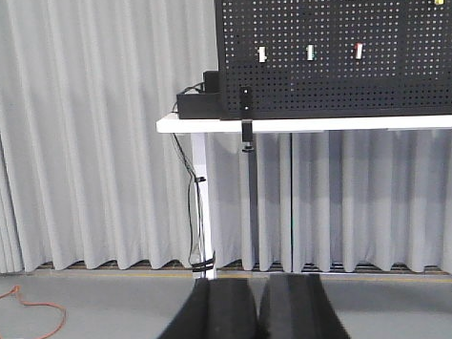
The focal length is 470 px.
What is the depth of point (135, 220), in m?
2.245
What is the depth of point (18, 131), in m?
2.115
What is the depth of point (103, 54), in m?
1.987
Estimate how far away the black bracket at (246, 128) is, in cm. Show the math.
Physical span ≈ 17.5 cm
Opposite edges: (245, 87), (248, 152)
Span in the image = √((248 − 245)² + (152 − 87)²) = 65 px
Depth = focal length × physical span / span in the image = 470 × 17.5 / 65 = 126.5 cm
